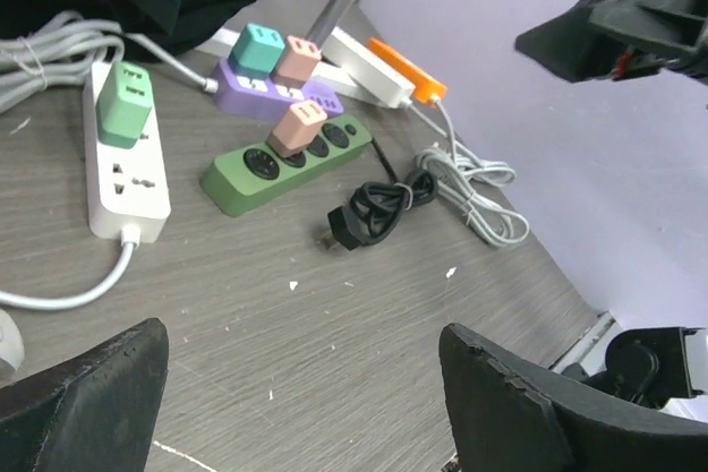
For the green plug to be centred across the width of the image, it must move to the right.
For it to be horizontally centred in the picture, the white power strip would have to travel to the right.
